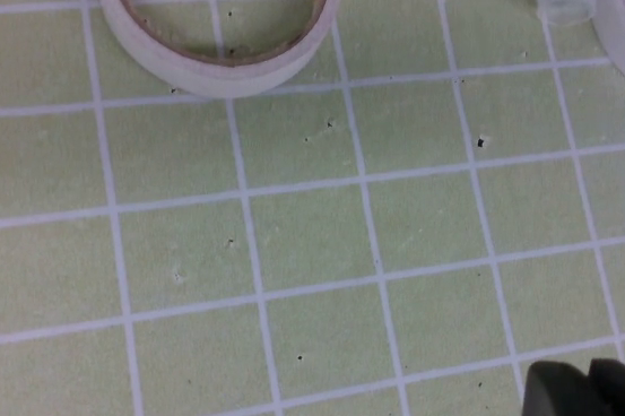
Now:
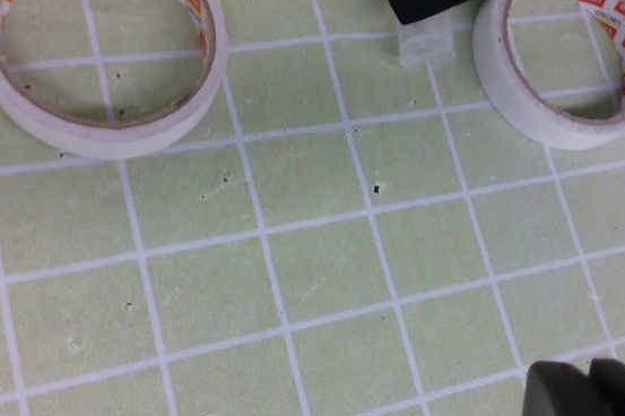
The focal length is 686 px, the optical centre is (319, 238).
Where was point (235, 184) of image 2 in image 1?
[339, 130]
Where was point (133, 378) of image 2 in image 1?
[232, 312]
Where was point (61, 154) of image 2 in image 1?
[173, 90]
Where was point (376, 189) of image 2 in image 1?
[480, 143]
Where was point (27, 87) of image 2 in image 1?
[144, 21]
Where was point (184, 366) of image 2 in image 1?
[281, 306]
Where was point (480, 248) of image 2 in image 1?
[585, 210]
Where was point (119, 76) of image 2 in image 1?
[230, 14]
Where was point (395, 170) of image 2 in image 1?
[501, 124]
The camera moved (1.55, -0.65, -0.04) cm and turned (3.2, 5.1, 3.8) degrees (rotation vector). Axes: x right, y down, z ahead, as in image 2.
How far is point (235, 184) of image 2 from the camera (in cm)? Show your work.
Match in image 1: (339, 130)
Lens distortion: small
Corrected for the turn = (339, 130) rotated by (-3.2, -5.1, -3.8) degrees = (272, 170)
Shift in x = 272 - 235 = 37 px
Pixels from centre = 272 - 319 = -47 px
Depth = (focal length * move right - pixels from centre * move ahead) / shift = (686 * 1.55 - (-47) * (-0.04)) / 37 = (1063.3 - 1.88) / 37 = 1061.42 / 37 = 28.7 cm
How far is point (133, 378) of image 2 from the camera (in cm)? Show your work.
Match in image 1: (232, 312)
Lens distortion: small
Corrected for the turn = (232, 312) rotated by (-3.2, -5.1, -3.8) degrees = (175, 360)
Shift in x = 175 - 133 = 42 px
Pixels from centre = 175 - 319 = -144 px
Depth = (focal length * move right - pixels from centre * move ahead) / shift = (686 * 1.55 - (-144) * (-0.04)) / 42 = (1063.3 - 5.76) / 42 = 1057.54 / 42 = 25.2 cm
